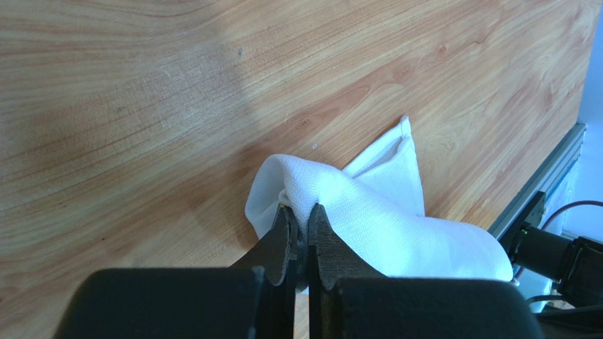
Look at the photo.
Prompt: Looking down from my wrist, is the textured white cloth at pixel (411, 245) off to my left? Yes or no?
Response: No

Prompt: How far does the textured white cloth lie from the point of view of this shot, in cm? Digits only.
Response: 18.7

